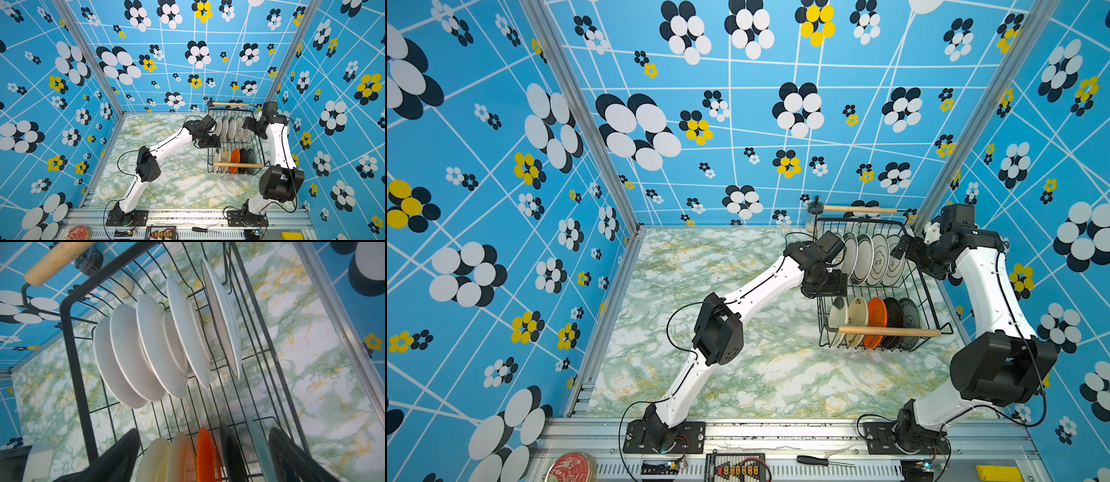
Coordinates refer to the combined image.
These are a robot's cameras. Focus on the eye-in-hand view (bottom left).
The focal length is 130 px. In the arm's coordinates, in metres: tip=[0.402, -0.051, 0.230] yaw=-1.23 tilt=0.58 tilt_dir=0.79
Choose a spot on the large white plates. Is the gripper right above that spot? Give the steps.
Large white plates: at (145, 345)
Where the gripper would land: (226, 389)
Error right in the image ≈ -0.079 m
Error up in the image ≈ 0.068 m
Image right, in the arm's axes = (cos(yaw), sin(yaw)) = (cos(-1.23), sin(-1.23)) = (0.334, -0.942)
Image up, in the arm's axes = (-sin(yaw), cos(yaw)) = (0.942, 0.334)
Move = error right × image right + error up × image up = -0.079 × (0.334, -0.942) + 0.068 × (0.942, 0.334) = (0.038, 0.097) m
Target = tip + move = (0.402, -0.051) + (0.038, 0.097) = (0.440, 0.046) m
Length of the move = √(0.038² + 0.097²) = 0.104 m
Lined up (within 0.02 m)? 0.104 ≥ 0.02, so no
